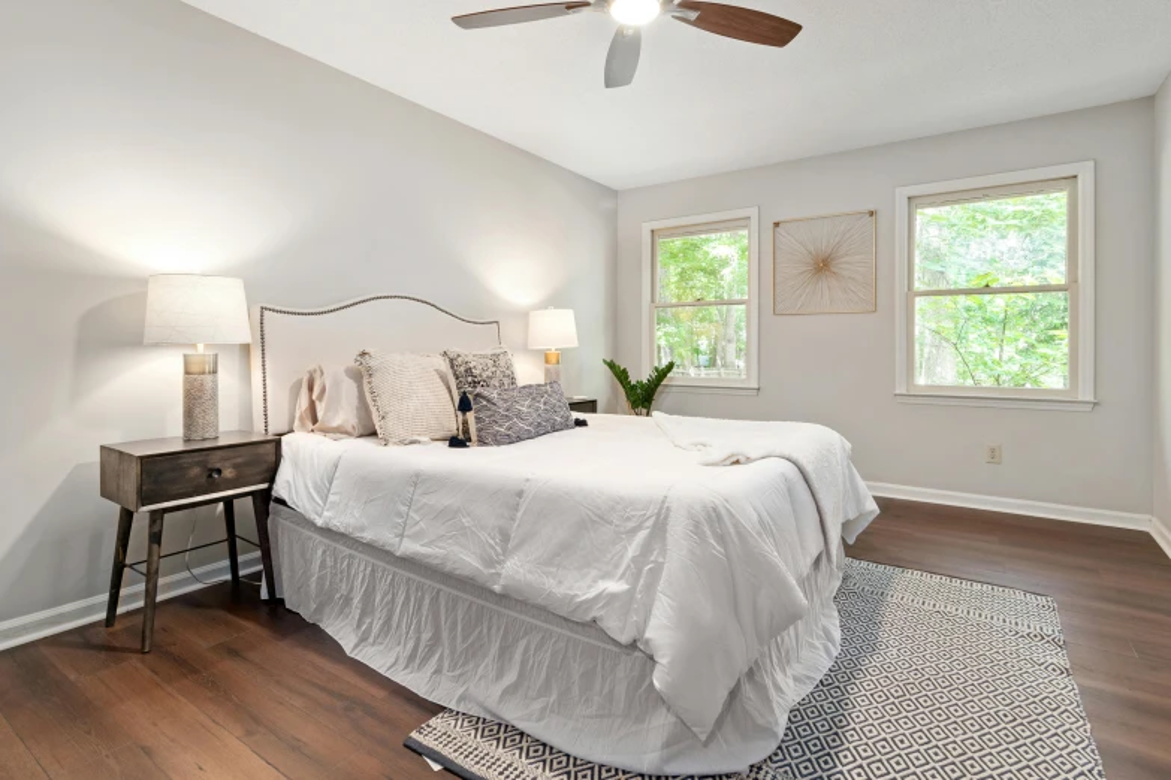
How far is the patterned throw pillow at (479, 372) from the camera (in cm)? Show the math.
Opposite edges: (450, 370), (514, 367)
Real span ~ 31.6 cm
Apparent span = sqrt((514 - 450)**2 + (370 - 367)**2) = 64 px
Focal length ~ 600 px
Distance = focal length * real span / apparent span = 600 * 31.6 / 64 = 296.2 cm
